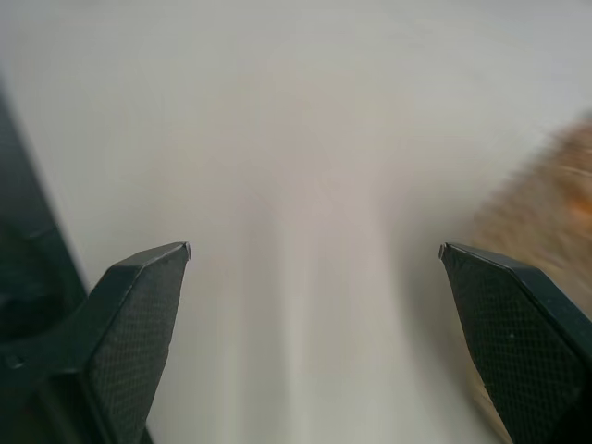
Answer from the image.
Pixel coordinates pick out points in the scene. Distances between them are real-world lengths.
- What distance is there between point (292, 291) and point (534, 312)? Tell me briefly.
- Around 14.9 centimetres.
- In three-dimensional space, how far apart are point (386, 364) and point (296, 302)? Tell me briefly.
- I get 5.7 centimetres.
- What's the distance to point (571, 422) from the camera position? Tell me briefly.
- Estimated at 5.9 centimetres.
- How far away from the viewer does point (534, 312) sit? Tell me briefly.
- The camera is 6.6 centimetres from point (534, 312).
- Distance of point (401, 322) from the lens? Tell me briefly.
- Depth: 20.3 centimetres.
- depth from camera for point (296, 302)
Tell me briefly.
- Depth: 20.2 centimetres.
